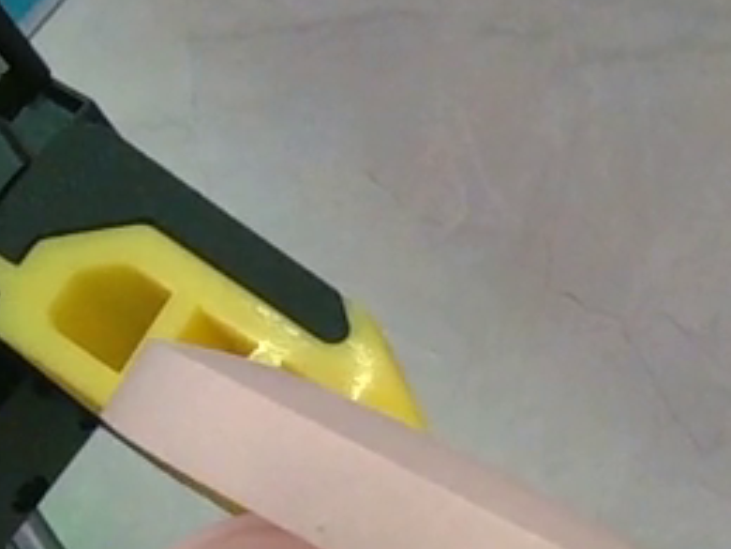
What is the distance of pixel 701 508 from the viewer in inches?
14.64

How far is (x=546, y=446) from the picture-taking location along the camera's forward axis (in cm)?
40.7

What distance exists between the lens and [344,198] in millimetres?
491

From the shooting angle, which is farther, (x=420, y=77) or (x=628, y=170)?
(x=420, y=77)

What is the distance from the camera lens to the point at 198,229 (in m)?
0.123

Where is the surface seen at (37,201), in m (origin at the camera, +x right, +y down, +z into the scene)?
(-0.034, -0.008, 0.122)

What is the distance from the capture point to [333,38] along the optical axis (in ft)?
1.733

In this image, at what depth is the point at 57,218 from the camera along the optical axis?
0.122 metres

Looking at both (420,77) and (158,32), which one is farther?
(158,32)

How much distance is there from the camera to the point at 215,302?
120mm

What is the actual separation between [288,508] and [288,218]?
1.393 feet

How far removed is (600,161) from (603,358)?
0.271 feet

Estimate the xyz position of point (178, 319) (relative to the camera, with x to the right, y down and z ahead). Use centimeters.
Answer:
(-1.9, 0.5, 11.9)

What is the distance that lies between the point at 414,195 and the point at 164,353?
390mm

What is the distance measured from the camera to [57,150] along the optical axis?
125 millimetres

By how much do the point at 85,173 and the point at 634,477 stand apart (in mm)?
303

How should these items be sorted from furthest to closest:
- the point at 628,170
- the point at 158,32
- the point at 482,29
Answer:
the point at 158,32 → the point at 482,29 → the point at 628,170

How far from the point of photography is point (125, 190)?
0.124m

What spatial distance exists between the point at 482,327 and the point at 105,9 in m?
0.295

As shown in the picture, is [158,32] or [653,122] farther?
[158,32]

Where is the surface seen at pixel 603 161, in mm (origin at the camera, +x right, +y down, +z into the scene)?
(96, -45, 439)

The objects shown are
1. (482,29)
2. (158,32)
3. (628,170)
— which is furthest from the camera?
(158,32)

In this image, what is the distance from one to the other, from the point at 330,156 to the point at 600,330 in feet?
0.512
